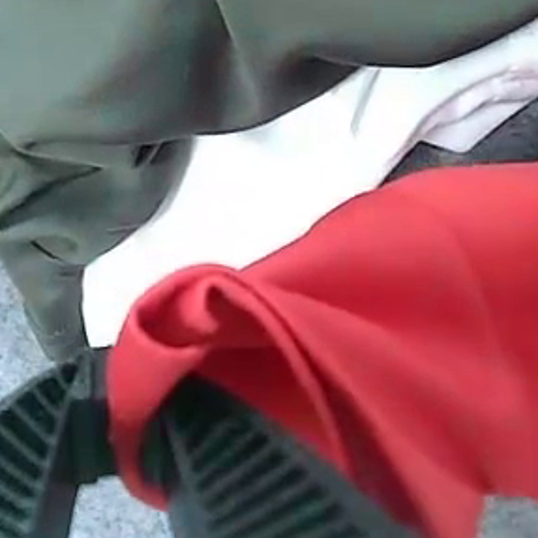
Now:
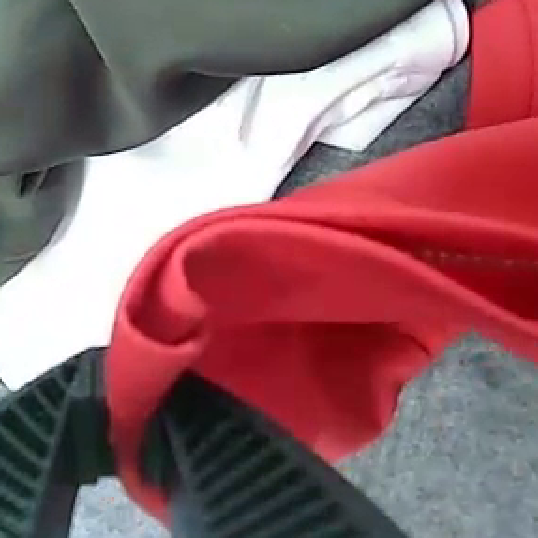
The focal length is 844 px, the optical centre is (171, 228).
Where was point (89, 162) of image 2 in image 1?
[197, 140]
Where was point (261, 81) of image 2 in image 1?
[377, 73]
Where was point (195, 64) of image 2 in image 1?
[320, 50]
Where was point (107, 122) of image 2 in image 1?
[225, 102]
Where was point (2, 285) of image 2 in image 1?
[102, 255]
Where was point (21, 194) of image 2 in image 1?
[135, 164]
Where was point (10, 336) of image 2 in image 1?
[103, 305]
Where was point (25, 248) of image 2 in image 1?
[128, 220]
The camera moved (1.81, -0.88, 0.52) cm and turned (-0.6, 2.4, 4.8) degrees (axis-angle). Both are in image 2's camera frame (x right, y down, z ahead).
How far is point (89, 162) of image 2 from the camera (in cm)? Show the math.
In image 1: (197, 140)
Lens distortion: small
Without the rotation = (197, 140) rotated by (0.6, -2.4, -4.8) degrees = (154, 131)
Shift in x = 154 - 89 = 65 px
Pixels from centre = 154 - 171 = -17 px
Depth = (focal length * move right - pixels from centre * move ahead) / shift = (844 * 1.81 - (-17) * 0.52) / 65 = (1527.64 - (-8.84)) / 65 = 1536.48 / 65 = 23.6 cm
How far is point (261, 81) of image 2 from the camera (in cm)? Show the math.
In image 1: (377, 73)
Lens distortion: small
Without the rotation = (377, 73) rotated by (0.6, -2.4, -4.8) degrees = (326, 50)
Shift in x = 326 - 261 = 65 px
Pixels from centre = 326 - 171 = 155 px
Depth = (focal length * move right - pixels from centre * move ahead) / shift = (844 * 1.81 - 155 * 0.52) / 65 = (1527.64 - 80.6) / 65 = 1447.04 / 65 = 22.3 cm
